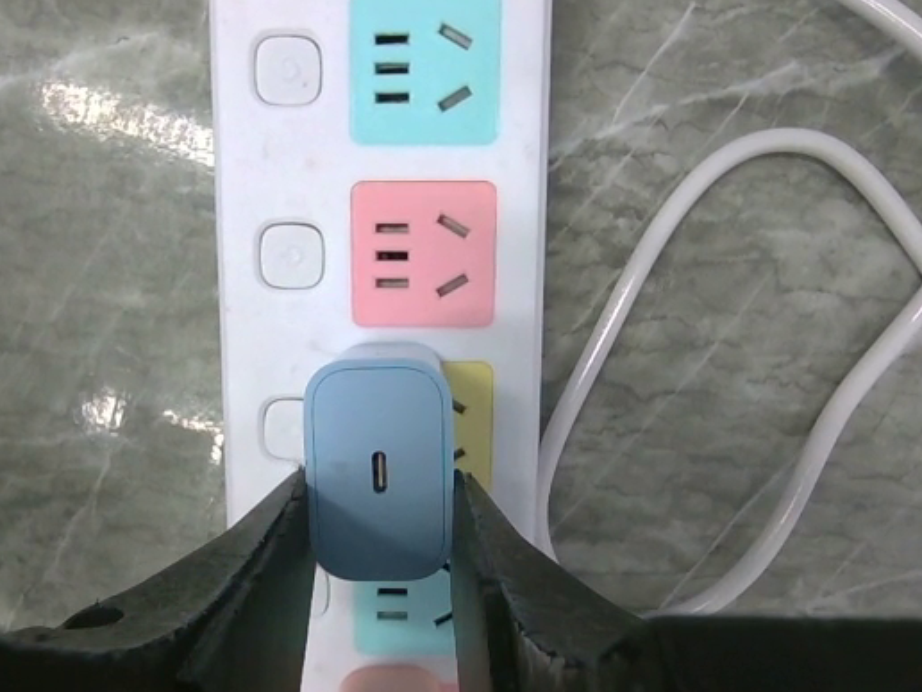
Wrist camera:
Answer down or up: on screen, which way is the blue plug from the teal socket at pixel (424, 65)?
Down
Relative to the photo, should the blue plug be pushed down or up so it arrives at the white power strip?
Up
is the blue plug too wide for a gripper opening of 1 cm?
Yes
